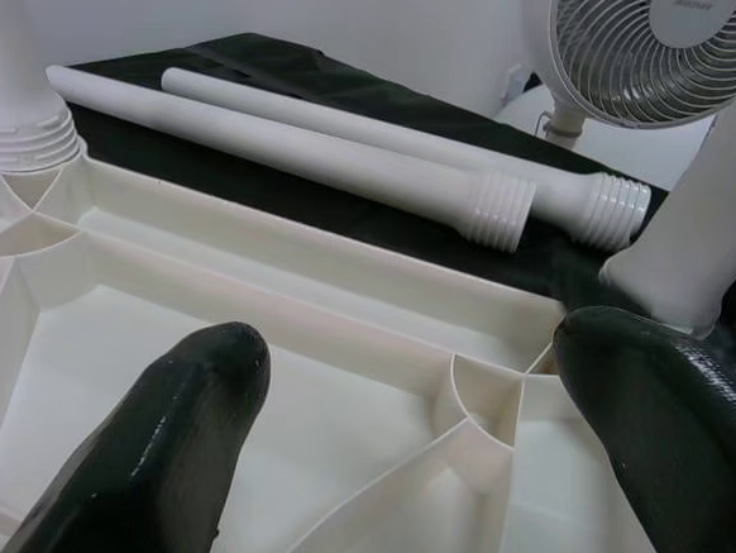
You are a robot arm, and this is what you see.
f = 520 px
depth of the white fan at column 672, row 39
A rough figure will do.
0.53m from the camera.
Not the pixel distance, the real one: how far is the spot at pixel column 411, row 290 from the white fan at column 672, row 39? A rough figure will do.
About 0.47m.
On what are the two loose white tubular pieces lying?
The two loose white tubular pieces are lying on a dark cloth-like surface.
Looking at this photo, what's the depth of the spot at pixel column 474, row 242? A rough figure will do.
Approximately 0.34m.
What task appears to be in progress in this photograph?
A white plastic item with tubular legs appears to be being assembled.
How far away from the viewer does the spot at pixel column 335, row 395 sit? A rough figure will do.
It's roughly 0.23m from the lens.
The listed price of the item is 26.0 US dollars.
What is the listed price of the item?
26.0 US dollars
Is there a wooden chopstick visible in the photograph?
No, there is not.
